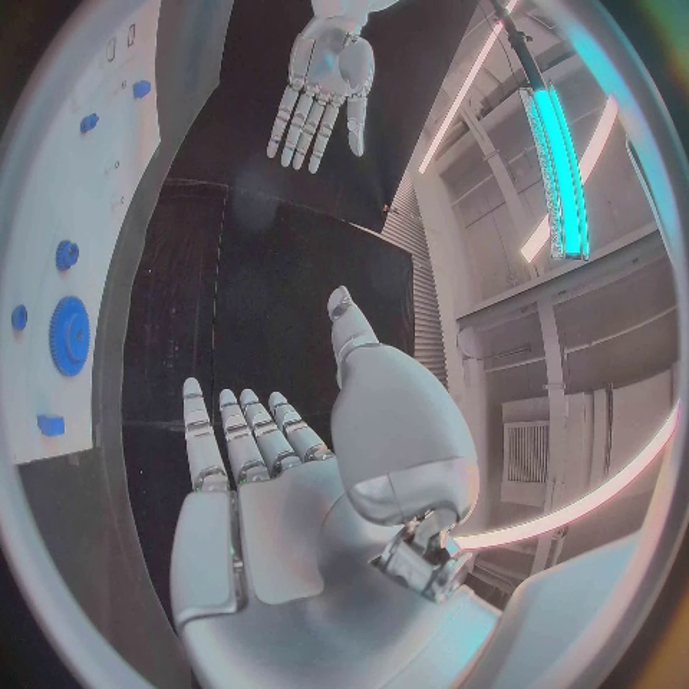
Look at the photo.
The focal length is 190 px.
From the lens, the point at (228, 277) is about 71.5 centimeters away.
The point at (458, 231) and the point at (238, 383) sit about 272.2 centimeters from each other.
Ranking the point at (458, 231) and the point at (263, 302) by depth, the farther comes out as the point at (458, 231).
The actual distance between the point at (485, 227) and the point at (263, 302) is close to 281.8 centimeters.
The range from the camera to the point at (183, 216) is 57.6 centimeters.
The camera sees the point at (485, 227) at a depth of 197.0 centimeters.
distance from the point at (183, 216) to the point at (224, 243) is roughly 21.5 centimeters
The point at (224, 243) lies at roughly 68.8 centimeters from the camera.
